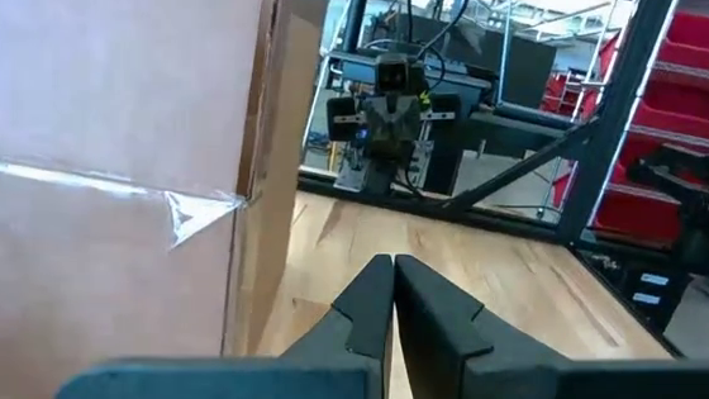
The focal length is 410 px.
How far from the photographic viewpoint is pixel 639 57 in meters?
0.688

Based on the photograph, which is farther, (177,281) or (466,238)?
(466,238)

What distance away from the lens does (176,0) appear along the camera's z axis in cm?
18.3

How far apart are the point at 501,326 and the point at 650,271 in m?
0.879

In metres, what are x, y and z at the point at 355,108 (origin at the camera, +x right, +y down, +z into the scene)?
(0.001, -0.134, 0.602)

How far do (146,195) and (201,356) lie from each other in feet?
0.334

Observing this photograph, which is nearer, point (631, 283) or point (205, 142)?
point (205, 142)

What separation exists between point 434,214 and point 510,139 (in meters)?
0.646

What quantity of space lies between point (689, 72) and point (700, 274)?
2.232 metres

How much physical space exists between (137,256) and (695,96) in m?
3.121

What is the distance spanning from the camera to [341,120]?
60.2 cm

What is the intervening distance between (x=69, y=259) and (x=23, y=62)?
0.100 metres

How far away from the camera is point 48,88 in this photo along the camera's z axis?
0.193m

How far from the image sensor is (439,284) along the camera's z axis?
0.085 m

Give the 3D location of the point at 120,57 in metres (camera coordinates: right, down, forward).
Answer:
(-0.108, -0.066, 0.189)

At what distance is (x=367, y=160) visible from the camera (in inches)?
30.33

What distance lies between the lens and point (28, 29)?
187mm

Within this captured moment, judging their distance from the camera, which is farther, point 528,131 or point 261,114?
point 528,131

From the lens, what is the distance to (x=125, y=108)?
195 mm

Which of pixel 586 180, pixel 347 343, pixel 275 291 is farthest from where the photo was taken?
pixel 586 180

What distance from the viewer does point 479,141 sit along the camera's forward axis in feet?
4.251

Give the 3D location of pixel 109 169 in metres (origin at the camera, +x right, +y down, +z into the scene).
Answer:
(-0.122, -0.015, 0.203)

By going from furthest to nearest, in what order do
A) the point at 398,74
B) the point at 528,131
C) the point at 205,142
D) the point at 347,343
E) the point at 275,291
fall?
the point at 528,131, the point at 398,74, the point at 275,291, the point at 205,142, the point at 347,343
